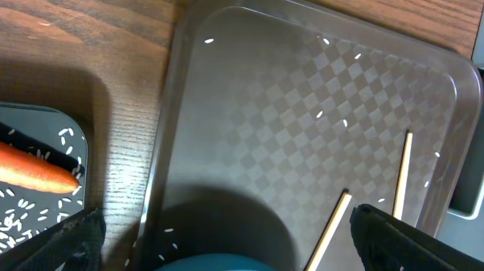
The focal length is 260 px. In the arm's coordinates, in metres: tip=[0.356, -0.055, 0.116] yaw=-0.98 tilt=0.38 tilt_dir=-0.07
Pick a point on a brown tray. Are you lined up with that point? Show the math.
Brown tray: pixel (302, 86)
Spot straight below the gripper: (191, 144)
Gap right in the image ≈ 0.095 m
Gap up in the image ≈ 0.047 m
Image right, in the arm's axes = (cos(yaw), sin(yaw)) = (cos(-0.98), sin(-0.98)) = (0.557, -0.830)
Image up, in the arm's axes = (-sin(yaw), cos(yaw)) = (0.830, 0.557)
Move = gap right · image right + gap up · image up = 0.095 · (0.557, -0.830) + 0.047 · (0.830, 0.557) = (0.092, -0.053) m
Target = tip + move = (0.356, -0.055) + (0.092, -0.053) = (0.448, -0.108) m
Distance to move = √(0.092² + (-0.053)²) = 0.106 m
Lined up (within 0.02 m)? 0.106 ≥ 0.02, so no
